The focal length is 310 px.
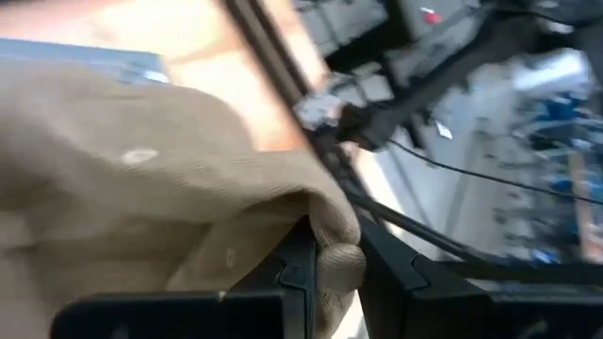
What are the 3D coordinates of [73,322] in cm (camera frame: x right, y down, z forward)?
(-2.7, 1.8, 3.6)

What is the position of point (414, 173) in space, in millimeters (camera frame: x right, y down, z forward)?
(1082, 13, 2993)

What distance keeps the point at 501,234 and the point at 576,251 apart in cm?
96.8

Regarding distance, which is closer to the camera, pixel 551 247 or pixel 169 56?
pixel 169 56

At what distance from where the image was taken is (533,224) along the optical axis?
173.19 inches

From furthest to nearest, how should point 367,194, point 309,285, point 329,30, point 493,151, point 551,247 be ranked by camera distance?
point 493,151 > point 551,247 > point 329,30 > point 367,194 > point 309,285

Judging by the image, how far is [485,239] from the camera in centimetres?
426.7

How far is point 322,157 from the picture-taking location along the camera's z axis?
64.2cm

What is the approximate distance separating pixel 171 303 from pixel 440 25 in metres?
1.01

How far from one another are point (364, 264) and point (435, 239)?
1.966ft

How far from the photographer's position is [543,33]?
0.41m

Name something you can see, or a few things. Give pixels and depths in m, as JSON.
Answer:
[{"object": "tan hat", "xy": [332, 247], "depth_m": 0.088}]

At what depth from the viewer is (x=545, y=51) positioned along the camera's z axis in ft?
1.37

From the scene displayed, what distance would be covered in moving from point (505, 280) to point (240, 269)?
0.63 metres

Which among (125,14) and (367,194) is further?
(367,194)

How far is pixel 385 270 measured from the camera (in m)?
0.07

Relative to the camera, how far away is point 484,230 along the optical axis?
429.2cm

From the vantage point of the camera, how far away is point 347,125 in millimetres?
561
